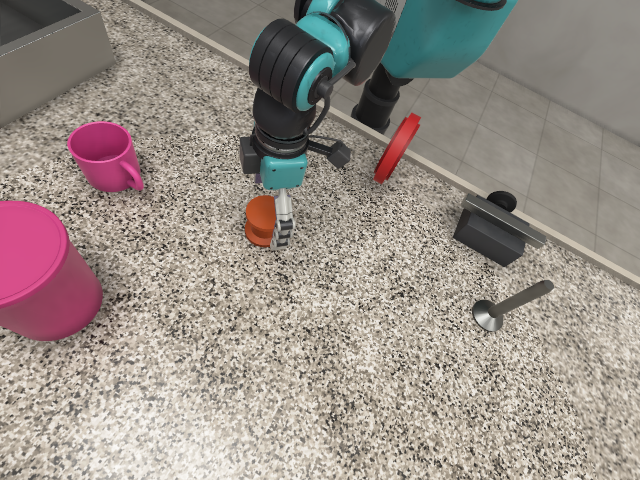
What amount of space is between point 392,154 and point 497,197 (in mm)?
282

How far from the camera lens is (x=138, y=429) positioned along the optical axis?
446 millimetres

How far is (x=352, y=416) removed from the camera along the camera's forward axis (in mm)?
508

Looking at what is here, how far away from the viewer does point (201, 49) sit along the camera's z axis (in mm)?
844

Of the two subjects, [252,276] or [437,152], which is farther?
[437,152]

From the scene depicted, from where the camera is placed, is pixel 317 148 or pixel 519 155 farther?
pixel 519 155

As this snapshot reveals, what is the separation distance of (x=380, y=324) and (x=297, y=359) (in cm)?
15.4

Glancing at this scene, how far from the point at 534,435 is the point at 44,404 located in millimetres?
704

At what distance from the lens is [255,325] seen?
54.4 cm

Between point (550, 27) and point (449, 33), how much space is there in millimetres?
2350

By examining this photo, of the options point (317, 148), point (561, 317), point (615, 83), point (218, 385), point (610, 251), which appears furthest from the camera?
point (615, 83)

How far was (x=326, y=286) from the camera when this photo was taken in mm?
603

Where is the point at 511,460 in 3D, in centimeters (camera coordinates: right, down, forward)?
(28.9, 33.3, 52.6)

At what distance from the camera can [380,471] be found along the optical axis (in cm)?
48.1

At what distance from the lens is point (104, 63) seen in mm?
732

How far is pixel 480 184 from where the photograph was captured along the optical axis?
6.869 feet

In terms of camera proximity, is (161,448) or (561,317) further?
(561,317)

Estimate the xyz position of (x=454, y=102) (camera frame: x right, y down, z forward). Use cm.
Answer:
(95.2, -97.3, 246.4)

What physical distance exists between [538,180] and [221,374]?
2390 millimetres

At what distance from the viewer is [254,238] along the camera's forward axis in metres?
0.606

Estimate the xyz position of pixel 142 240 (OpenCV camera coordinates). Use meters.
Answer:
(-0.292, 0.001, 0.573)

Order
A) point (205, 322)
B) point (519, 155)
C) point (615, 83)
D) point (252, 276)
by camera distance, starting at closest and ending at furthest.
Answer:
1. point (205, 322)
2. point (252, 276)
3. point (519, 155)
4. point (615, 83)

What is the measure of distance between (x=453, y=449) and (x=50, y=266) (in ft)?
1.900
